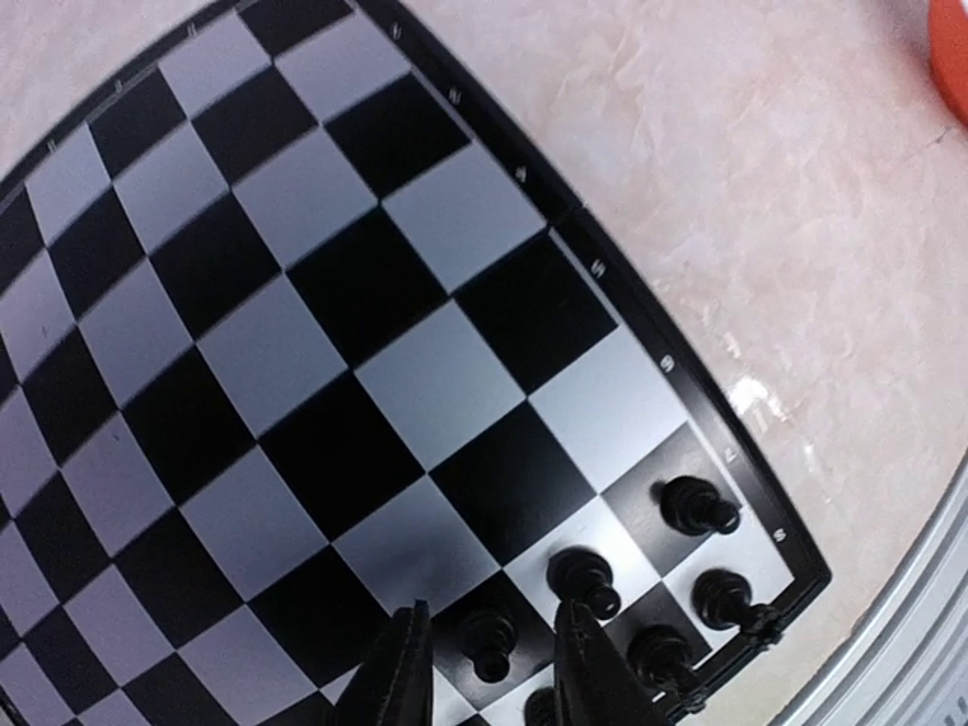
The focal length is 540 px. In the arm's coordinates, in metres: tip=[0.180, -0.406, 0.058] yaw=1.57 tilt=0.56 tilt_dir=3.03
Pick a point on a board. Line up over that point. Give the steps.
Board: at (338, 369)
Spot straight below the gripper: (481, 575)
Gap right in the image ≈ -0.036 m
Gap up in the image ≈ 0.054 m
Image right, in the arm's axes = (cos(yaw), sin(yaw)) = (cos(1.57), sin(1.57)) = (0.001, 1.000)
Image up, in the arm's axes = (-sin(yaw), cos(yaw)) = (-1.000, 0.001)
Move = gap right × image right + gap up × image up = -0.036 × (0.001, 1.000) + 0.054 × (-1.000, 0.001) = (-0.054, -0.036) m
Goal = tip + move = (0.180, -0.406) + (-0.054, -0.036) = (0.126, -0.442) m
Distance to move = √((-0.054)² + (-0.036)²) = 0.065 m
Lined up already (within 0.02 m)? 0.065 ≥ 0.02, so no
